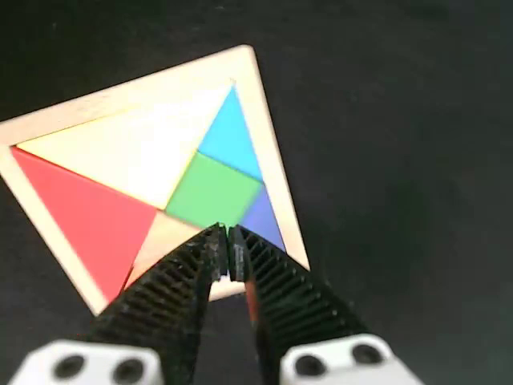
Would you mind estimating how wide the green square at column 214, row 192 is? 3.8 cm
Report the depth value at the green square at column 214, row 192. 19.1 cm
From the camera, how far is the yellow triangle at column 136, row 151? 17.2 cm
how far away is the red triangle at column 106, row 224 from the camera in this shot 18.8 cm
